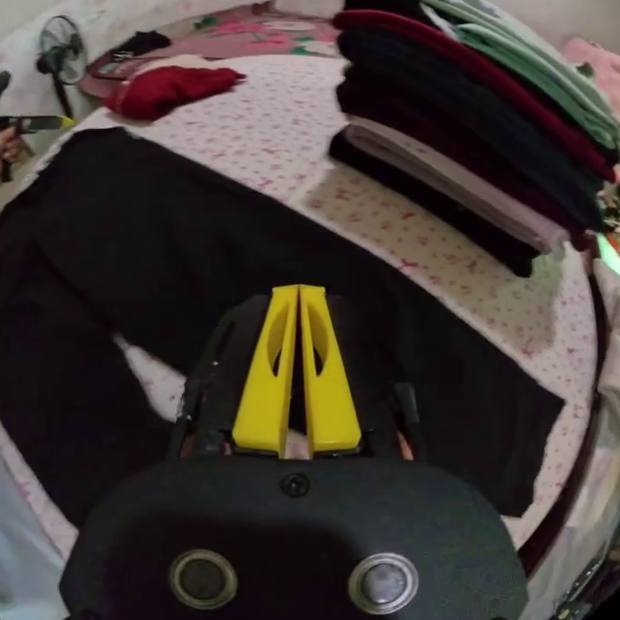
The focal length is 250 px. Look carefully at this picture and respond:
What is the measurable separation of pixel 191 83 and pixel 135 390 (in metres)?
0.582

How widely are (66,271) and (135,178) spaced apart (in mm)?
171

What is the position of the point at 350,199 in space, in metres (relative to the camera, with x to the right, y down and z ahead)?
(0.055, -0.145, 0.314)

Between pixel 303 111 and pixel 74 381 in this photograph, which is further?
pixel 303 111

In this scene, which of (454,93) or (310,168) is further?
(310,168)

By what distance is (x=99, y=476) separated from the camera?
0.170 meters

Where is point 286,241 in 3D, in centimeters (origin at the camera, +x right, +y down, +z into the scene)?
(-2.6, -7.6, 27.2)

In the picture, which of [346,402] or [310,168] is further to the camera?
[310,168]

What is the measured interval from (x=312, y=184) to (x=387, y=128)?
0.124 meters

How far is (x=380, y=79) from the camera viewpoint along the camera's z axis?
18.9cm

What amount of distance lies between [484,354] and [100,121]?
87.8 centimetres

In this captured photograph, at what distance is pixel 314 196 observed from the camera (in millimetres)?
310

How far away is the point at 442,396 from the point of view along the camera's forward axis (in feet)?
0.756

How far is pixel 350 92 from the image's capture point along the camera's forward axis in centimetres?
21.9

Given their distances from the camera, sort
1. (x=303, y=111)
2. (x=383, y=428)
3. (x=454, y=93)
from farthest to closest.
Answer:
(x=303, y=111)
(x=454, y=93)
(x=383, y=428)

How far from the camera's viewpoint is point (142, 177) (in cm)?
29.1

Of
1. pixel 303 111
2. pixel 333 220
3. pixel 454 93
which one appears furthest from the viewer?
pixel 303 111

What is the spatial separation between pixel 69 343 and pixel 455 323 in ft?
1.433

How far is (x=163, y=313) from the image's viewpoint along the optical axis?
0.232 meters

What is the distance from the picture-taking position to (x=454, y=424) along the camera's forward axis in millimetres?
221

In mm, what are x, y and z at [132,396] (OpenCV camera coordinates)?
(-171, 88, 203)

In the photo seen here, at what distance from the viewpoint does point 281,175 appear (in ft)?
1.052

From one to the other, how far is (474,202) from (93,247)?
1.594ft
